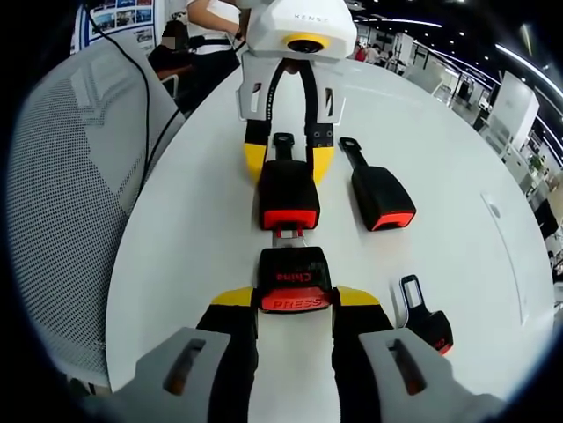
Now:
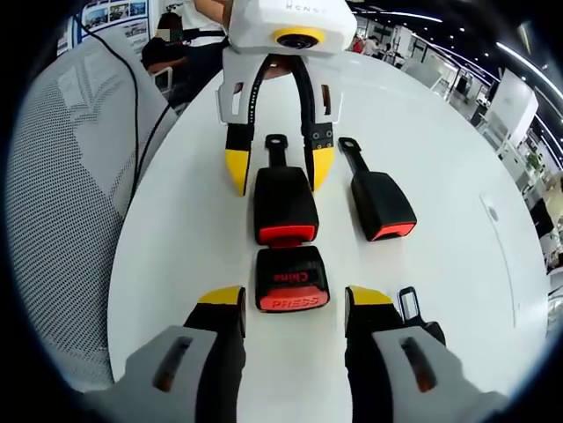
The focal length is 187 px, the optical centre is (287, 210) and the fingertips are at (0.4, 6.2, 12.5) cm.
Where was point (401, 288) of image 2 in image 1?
[403, 276]
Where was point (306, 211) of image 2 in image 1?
[308, 199]
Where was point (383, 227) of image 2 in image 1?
[383, 216]
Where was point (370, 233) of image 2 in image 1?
[370, 223]
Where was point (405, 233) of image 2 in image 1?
[405, 223]
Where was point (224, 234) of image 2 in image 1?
[233, 227]
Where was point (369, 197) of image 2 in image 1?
[368, 189]
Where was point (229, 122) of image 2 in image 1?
[248, 118]
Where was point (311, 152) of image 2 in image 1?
[312, 149]
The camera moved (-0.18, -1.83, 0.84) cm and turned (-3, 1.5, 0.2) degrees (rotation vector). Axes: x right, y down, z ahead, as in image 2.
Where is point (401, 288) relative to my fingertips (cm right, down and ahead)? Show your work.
Match in image 1: (403, 276)
Lens distortion: too large to triangulate
Estimated depth ≈ 14.3 cm
Right of the camera ≈ 11.0 cm
Down from the camera ≈ 7.5 cm
Offset = (right, down, depth) - fingertips = (11.0, 7.5, 14.3) - (0.4, 6.2, 12.5) = (10.6, 1.3, 1.8) cm
Between the fingers? no
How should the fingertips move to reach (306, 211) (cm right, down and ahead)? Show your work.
Match in image 1: (308, 199)
Lens distortion: small
Corrected for the turn = (308, 199) rotated by (3, -1.5, -0.2) degrees = (303, 189)
Parallax in y = 189 - 211 = -22 px
Pixels from centre = 189 - 210 = -21 px
Depth = (focal length × move down - pixels from centre × move ahead) / parallax = (187 × (-1.83) - (-21) × 0.84) / (-22) = (-342.21 - (-17.64)) / (-22) = -324.57 / (-22) = 14.8 cm
Right of the camera = (x - centre x) × depth / focal length = (306 - 287) × 14.8 / 187 = 1.5 cm
Down from the camera = (y - centre y) × depth / focal length = (211 - 210) × 14.8 / 187 = 0.1 cm
Offset = (right, down, depth) - fingertips = (1.5, 0.1, 14.8) - (0.4, 6.2, 12.5) = (1.1, -6.1, 2.3) cm
Between the fingers? no
